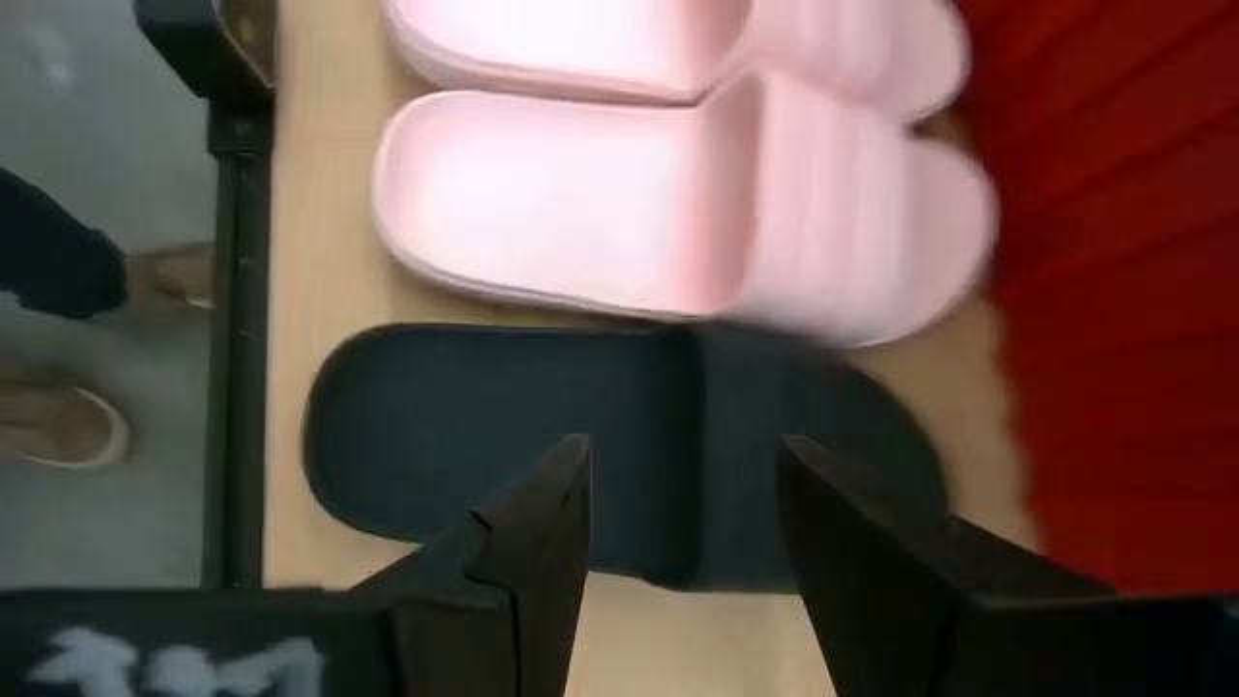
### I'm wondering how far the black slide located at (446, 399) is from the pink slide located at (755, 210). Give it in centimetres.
12.4 centimetres

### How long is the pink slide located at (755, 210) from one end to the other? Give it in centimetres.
23.6 centimetres

